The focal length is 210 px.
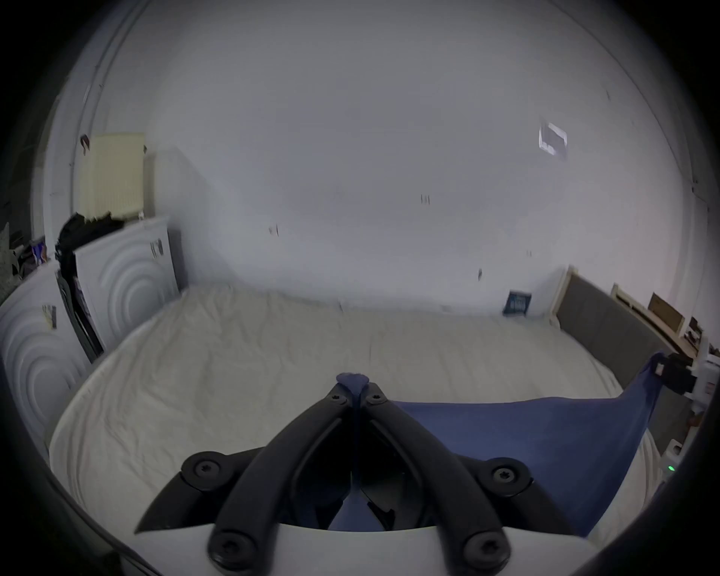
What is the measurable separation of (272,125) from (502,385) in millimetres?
1303

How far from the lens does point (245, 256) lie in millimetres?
955

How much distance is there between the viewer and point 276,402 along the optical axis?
1.402 ft

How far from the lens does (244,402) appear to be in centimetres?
40.4

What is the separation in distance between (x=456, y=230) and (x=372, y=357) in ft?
2.122

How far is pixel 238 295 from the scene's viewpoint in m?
0.825

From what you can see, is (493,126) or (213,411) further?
(493,126)

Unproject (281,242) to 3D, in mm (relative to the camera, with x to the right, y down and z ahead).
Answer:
(-360, -214, 919)

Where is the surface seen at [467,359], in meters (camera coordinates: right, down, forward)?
(0.355, 0.233, 0.629)

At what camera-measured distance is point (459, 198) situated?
798 millimetres

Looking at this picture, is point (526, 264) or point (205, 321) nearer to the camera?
point (205, 321)

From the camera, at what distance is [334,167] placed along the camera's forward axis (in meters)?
0.777

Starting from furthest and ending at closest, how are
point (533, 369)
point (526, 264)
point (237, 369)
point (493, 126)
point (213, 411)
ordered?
1. point (526, 264)
2. point (493, 126)
3. point (533, 369)
4. point (237, 369)
5. point (213, 411)

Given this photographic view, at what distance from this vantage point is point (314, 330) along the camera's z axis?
0.700 metres

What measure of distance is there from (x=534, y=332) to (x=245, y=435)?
118.4 cm

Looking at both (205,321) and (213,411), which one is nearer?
(213,411)

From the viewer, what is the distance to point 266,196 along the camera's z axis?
83.5 cm

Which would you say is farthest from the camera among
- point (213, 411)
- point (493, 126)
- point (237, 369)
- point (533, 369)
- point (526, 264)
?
point (526, 264)

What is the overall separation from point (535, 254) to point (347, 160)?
1028 mm

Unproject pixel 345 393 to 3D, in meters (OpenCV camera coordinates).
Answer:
(-0.008, 0.052, 0.099)

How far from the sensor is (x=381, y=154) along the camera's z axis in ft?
2.452

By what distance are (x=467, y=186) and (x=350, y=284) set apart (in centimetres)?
68.7

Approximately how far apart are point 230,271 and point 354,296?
2.192 feet
